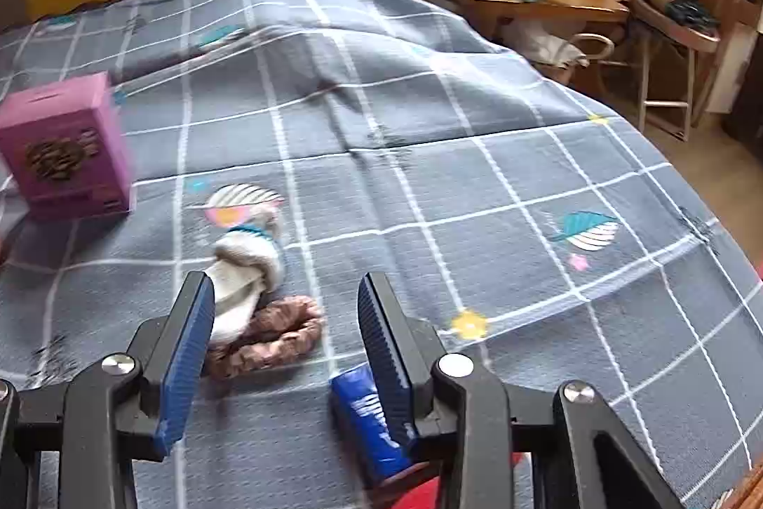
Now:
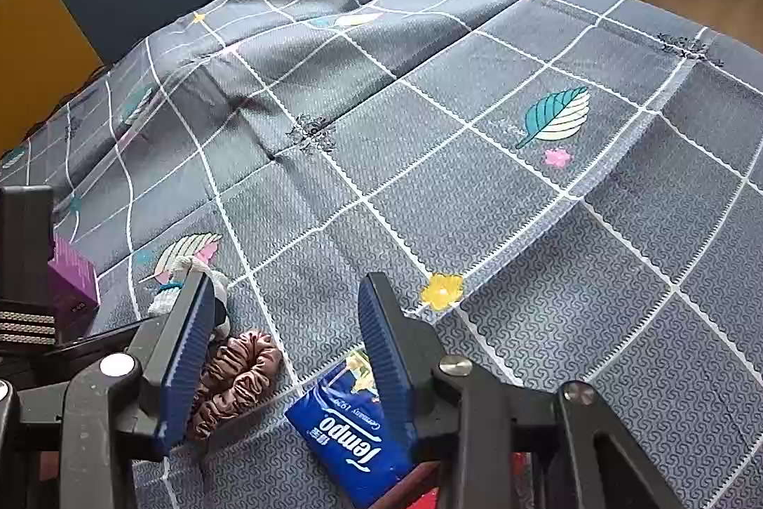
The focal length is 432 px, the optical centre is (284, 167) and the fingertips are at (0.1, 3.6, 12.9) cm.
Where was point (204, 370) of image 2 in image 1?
[252, 317]
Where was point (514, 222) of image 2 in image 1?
[534, 295]
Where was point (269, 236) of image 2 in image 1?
[331, 218]
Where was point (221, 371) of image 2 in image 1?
[268, 323]
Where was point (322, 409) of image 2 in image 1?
[368, 386]
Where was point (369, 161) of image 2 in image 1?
[434, 194]
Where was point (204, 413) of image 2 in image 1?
[241, 356]
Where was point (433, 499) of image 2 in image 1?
[435, 489]
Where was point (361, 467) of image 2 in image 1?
[392, 443]
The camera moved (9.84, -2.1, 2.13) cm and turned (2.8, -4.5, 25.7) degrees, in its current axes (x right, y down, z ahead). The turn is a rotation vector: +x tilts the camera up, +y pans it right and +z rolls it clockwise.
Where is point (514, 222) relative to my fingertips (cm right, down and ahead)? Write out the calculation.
Same point in image 1: (534, 295)
Lens distortion: too large to triangulate
Depth ~ 24.5 cm
Right of the camera ~ 14.6 cm
Down from the camera ~ 3.5 cm
Offset = (right, down, depth) - fingertips = (14.6, 3.5, 24.5) - (0.1, 3.6, 12.9) = (14.5, -0.1, 11.6) cm
Between the fingers? no
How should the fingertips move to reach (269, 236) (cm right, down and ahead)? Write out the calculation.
Same point in image 1: (331, 218)
Lens distortion: small
Without the rotation = (331, 218) rotated by (-2.8, 4.5, -25.7) degrees = (388, 206)
Parallax in x = 388 - 269 = 119 px
Pixels from centre = 388 - 284 = 104 px
Depth = (focal length * move right - pixels from centre * move ahead) / parallax = (432 * 9.84 - 104 * 2.13) / 119 = (4250.88 - 221.52) / 119 = 4029.36 / 119 = 33.9 cm
Right of the camera = (x - centre x) * depth / focal length = (269 - 284) * 33.9 / 432 = -1.2 cm
Down from the camera = (y - centre y) * depth / focal length = (236 - 167) * 33.9 / 432 = 5.4 cm
Offset = (right, down, depth) - fingertips = (-1.2, 5.4, 33.9) - (0.1, 3.6, 12.9) = (-1.3, 1.8, 21.0) cm
Between the fingers? no
